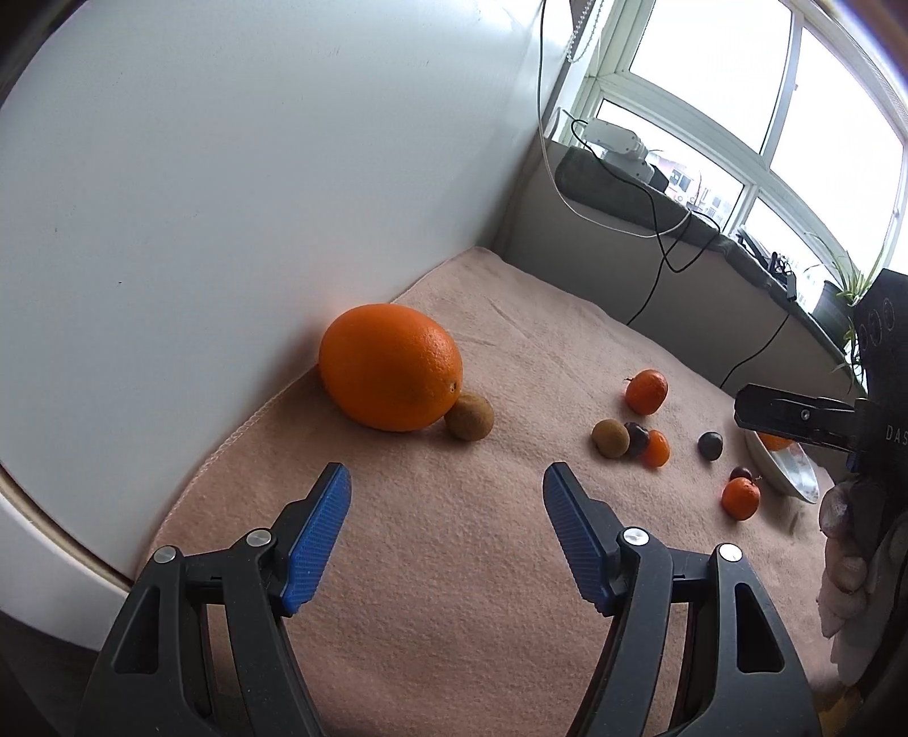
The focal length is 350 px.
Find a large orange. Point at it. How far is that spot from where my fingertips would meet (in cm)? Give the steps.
Where the fingertips would meet: at (446, 467), depth ≈ 13.1 cm
Large orange: at (389, 364), depth ≈ 14.8 cm
Forward = object depth − fingertip depth = 14.8 − 13.1 = 1.7 cm
Right of the fingertips ≈ -2.5 cm
Down from the fingertips ≈ -4.0 cm
Straight-line distance = √(forward² + right² + down²) = √(1.7² + (-2.5)² + (-4.0)²) = 5.0 cm
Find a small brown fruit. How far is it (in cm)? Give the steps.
Position in the image: (471, 418)
Edge pixels: (457, 437), (485, 399)
Span in the image = √((485 − 457)² + (437 − 399)²) = 47 px
Real span ≈ 2.5 cm
Distance = focal length × real span / span in the image = 350 × 2.5 / 47 = 18.6 cm
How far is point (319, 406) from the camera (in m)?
0.168
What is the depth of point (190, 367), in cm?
10.0
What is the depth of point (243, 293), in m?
0.112
